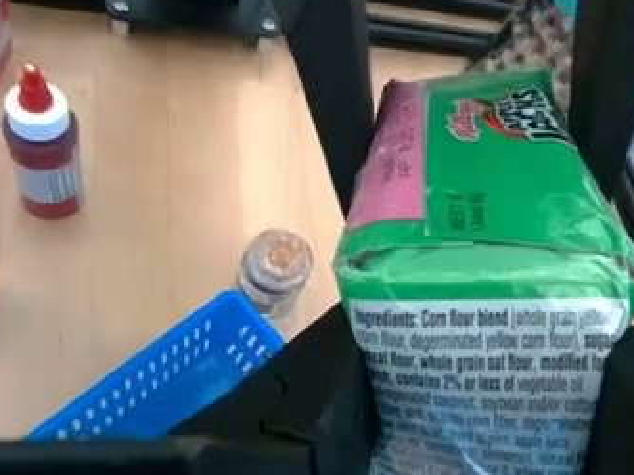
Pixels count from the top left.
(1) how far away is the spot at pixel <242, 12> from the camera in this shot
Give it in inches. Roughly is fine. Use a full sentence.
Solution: Seen from the camera, the spot at pixel <242, 12> lies at a depth of 19 in.
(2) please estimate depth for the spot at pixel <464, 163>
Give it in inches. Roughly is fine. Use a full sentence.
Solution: The distance between the lens and the spot at pixel <464, 163> is 4 in.
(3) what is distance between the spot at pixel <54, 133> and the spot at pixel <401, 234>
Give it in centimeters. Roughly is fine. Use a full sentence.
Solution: In the real scene, the spot at pixel <54, 133> and the spot at pixel <401, 234> are separated by 29 cm, point to point.
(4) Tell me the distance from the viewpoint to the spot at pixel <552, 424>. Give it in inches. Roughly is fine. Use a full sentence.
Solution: The range from the camera to the spot at pixel <552, 424> is 3 in.
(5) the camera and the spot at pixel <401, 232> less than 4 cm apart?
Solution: No.
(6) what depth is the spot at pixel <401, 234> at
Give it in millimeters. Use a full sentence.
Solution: The estimated depth of the spot at pixel <401, 234> from the camera is 83 mm.
